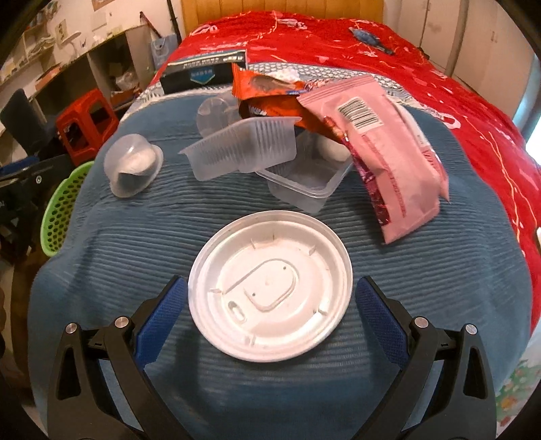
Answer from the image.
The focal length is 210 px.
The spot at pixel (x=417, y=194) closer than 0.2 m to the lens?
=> yes
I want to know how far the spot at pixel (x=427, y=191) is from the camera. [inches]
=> 4.4 in
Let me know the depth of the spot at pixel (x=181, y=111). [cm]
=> 25.1 cm
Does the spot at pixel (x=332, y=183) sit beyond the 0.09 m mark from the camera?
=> yes
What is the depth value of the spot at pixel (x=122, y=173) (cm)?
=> 15.4 cm
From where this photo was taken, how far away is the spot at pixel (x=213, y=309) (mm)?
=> 111 mm
